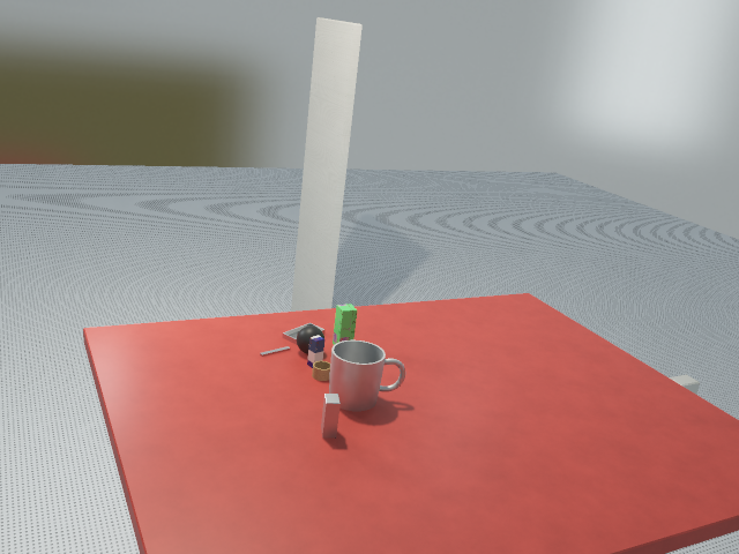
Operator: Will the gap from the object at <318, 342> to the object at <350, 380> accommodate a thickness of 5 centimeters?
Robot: Yes.
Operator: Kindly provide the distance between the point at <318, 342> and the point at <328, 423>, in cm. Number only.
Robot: 23
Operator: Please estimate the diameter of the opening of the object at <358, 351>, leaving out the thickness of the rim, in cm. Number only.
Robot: 8
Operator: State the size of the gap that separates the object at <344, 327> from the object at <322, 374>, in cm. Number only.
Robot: 10
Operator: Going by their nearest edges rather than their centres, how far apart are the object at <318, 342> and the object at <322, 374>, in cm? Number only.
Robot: 1
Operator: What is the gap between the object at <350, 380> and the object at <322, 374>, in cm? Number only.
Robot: 3
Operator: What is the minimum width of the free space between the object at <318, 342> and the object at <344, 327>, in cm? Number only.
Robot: 7
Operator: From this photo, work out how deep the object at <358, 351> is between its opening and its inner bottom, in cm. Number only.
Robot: 8
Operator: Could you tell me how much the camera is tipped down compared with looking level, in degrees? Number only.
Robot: 20
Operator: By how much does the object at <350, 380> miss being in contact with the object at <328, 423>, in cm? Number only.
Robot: 6
